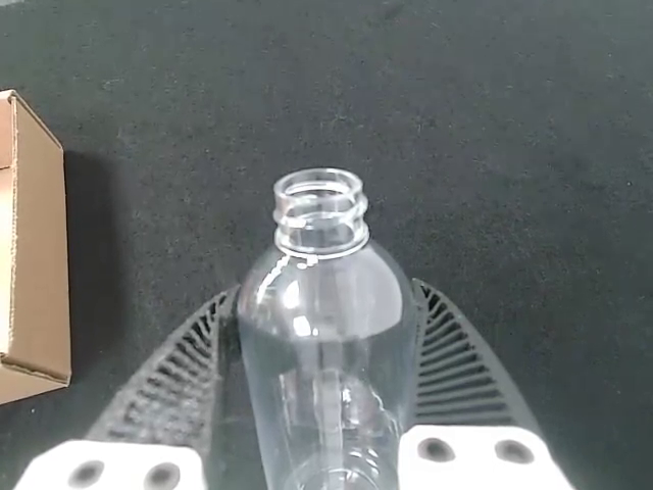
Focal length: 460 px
**Let me know the depth of the box seen at (31, 255). [cm] Leave out the unit.**
22.0

**Estimate the camera's range to point (51, 74). [cm] Leave out the unit.**
33.7

**what depth is point (278, 55) at
[cm] Leave out the unit.**
32.2

**Which is more close to camera, point (545, 54) or point (531, 321)?**
point (531, 321)

